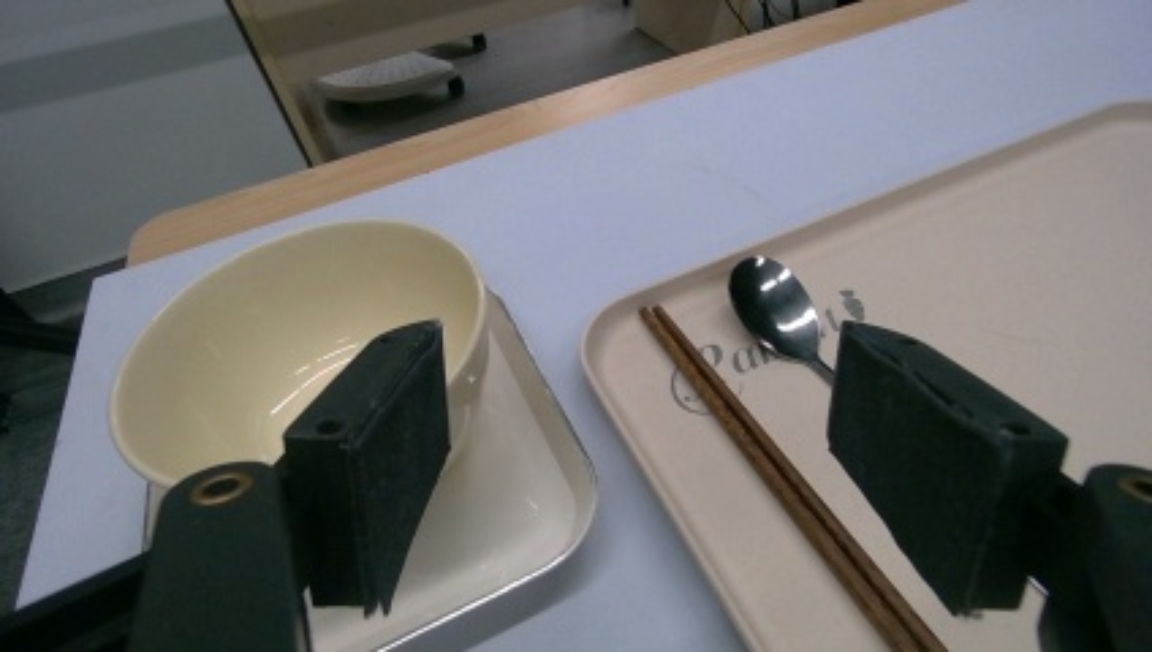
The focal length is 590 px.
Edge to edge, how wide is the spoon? 29 mm
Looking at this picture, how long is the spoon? 57 mm
